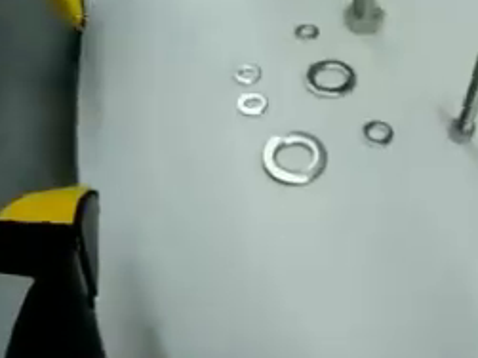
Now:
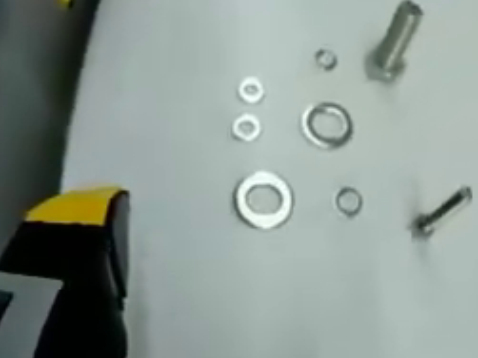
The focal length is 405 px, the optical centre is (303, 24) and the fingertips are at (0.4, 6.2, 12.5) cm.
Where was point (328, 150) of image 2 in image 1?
[339, 97]
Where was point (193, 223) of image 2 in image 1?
[229, 197]
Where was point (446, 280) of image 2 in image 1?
out of view
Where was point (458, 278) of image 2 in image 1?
out of view
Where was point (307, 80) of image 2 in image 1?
[296, 51]
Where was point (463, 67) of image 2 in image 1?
[437, 5]
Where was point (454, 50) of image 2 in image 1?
out of view
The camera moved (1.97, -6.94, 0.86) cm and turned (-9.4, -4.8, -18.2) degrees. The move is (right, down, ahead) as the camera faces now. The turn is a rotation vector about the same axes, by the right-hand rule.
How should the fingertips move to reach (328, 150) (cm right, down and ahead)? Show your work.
In image 1: (339, 97)
Lens distortion: small
Without the rotation = (339, 97) rotated by (9.4, 4.8, 18.2) degrees = (358, 44)
Shift in y = 44 − 150 = -106 px
Pixels from centre = 44 − 24 = 20 px
Depth = (focal length × move down − pixels from centre × move ahead) / shift = (405 × (-6.94) − 20 × 0.86) / (-106) = (-2810.7 − 17.2) / (-106) = -2827.9 / (-106) = 26.7 cm
Right of the camera ≈ 1.7 cm
Down from the camera ≈ 8.6 cm
Offset = (right, down, depth) − fingertips = (1.7, 8.6, 26.7) − (0.4, 6.2, 12.5) = (1.3, 2.4, 14.2) cm
Between the fingers? no
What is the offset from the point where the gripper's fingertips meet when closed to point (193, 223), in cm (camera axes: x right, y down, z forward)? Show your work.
In image 1: (229, 197)
Lens distortion: too large to triangulate
Depth ≈ 20.8 cm
Right of the camera ≈ -6.4 cm
Down from the camera ≈ 11.5 cm
Offset = (right, down, depth) − fingertips = (-6.4, 11.5, 20.8) − (0.4, 6.2, 12.5) = (-6.8, 5.3, 8.3) cm
Between the fingers? no
